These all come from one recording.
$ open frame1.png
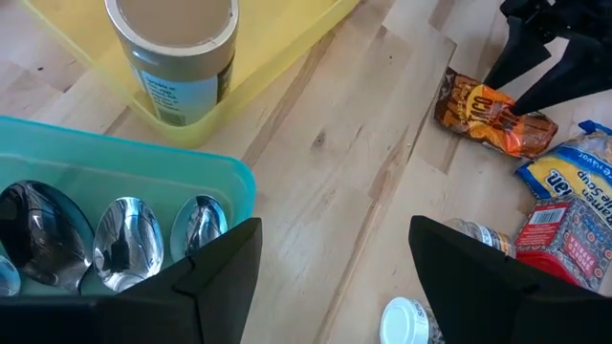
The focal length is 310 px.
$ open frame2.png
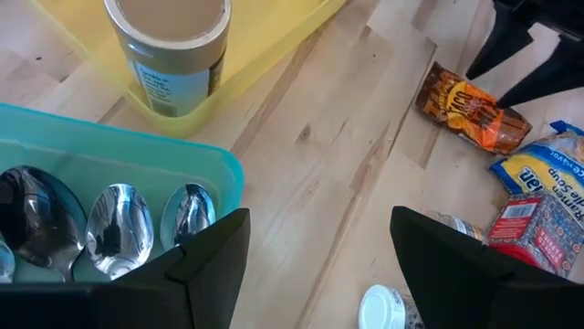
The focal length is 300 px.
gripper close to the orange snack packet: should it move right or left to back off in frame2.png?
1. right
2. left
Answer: 2
